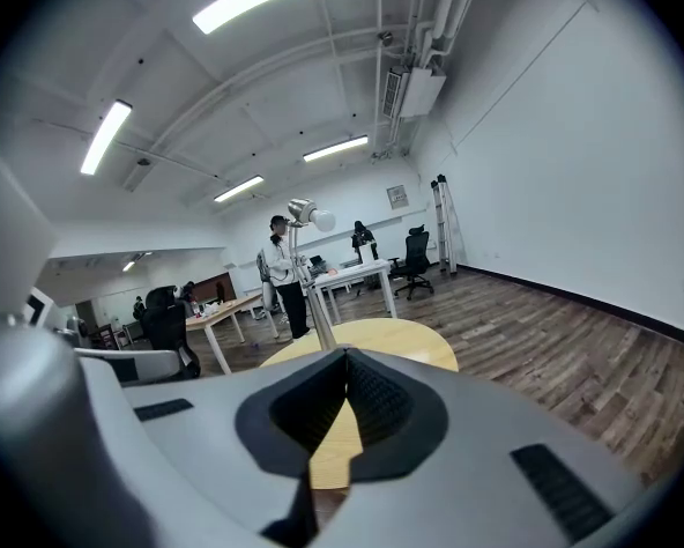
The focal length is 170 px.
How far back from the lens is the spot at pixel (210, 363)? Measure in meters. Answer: In camera coordinates, the spot at pixel (210, 363) has a depth of 2.119 m.
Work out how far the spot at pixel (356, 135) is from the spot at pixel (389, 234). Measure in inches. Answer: The direct distance between the spot at pixel (356, 135) and the spot at pixel (389, 234) works out to 97.7 in.
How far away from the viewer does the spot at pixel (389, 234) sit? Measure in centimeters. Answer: The depth of the spot at pixel (389, 234) is 430.9 cm.
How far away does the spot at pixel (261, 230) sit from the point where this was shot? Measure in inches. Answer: The z-distance from the camera to the spot at pixel (261, 230) is 185.9 in.
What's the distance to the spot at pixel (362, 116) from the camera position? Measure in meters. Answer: The depth of the spot at pixel (362, 116) is 2.605 m.
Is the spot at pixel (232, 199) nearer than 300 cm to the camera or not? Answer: no
